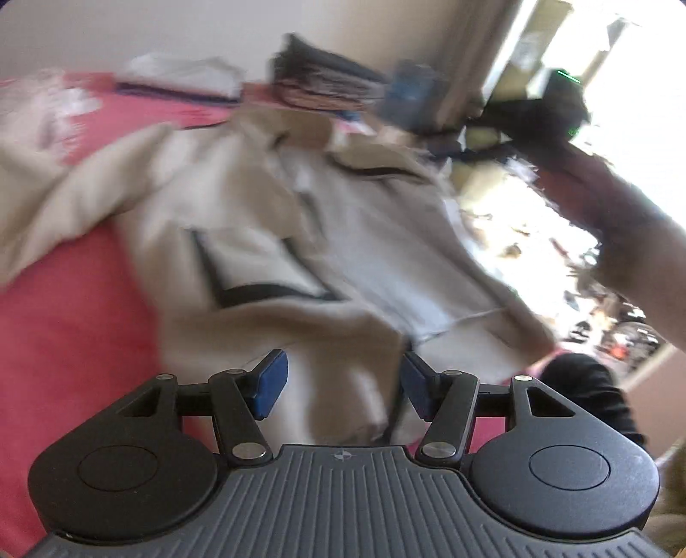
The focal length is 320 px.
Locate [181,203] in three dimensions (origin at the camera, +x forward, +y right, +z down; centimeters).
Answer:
(27.0, -16.2, -7.3)

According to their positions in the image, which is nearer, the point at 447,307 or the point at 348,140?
the point at 447,307

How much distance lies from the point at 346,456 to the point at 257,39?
1.688 meters

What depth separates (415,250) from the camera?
0.406 metres

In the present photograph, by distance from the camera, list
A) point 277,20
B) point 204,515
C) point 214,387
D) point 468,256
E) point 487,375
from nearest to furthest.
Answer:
point 204,515
point 214,387
point 487,375
point 468,256
point 277,20

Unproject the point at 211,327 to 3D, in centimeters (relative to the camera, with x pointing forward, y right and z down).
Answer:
(18.8, -8.8, 3.0)

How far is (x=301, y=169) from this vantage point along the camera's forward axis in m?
0.432

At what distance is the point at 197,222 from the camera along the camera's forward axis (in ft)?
0.887

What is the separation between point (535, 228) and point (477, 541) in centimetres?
216.8

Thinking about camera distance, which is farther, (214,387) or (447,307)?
(447,307)

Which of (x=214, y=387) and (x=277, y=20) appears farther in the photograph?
(x=277, y=20)

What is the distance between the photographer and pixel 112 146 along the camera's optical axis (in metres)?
0.237

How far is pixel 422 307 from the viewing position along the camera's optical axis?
34.6 cm

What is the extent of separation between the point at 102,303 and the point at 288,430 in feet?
0.562

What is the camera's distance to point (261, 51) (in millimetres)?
1234

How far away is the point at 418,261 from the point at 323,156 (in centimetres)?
22.1

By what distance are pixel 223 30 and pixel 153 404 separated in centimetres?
163.5

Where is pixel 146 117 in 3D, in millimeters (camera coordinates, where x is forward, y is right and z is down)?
(409, -345, -274)

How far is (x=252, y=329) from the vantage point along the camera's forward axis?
19.8 centimetres

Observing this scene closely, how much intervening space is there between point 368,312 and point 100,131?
18.74 inches

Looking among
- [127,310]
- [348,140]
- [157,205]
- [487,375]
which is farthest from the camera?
[348,140]

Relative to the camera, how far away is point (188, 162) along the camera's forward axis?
1.046ft

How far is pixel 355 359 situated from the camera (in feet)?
0.775
